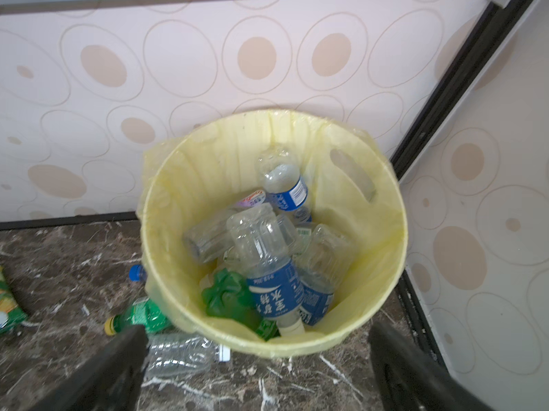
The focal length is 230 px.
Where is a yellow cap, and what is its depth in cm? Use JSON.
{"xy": [108, 327], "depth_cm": 41.7}
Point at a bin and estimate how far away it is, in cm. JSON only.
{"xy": [200, 167], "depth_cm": 31.4}
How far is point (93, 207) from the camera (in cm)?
59.3
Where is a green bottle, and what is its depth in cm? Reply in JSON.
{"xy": [142, 313], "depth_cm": 39.8}
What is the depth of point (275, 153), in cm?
35.4
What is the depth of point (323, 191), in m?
0.36
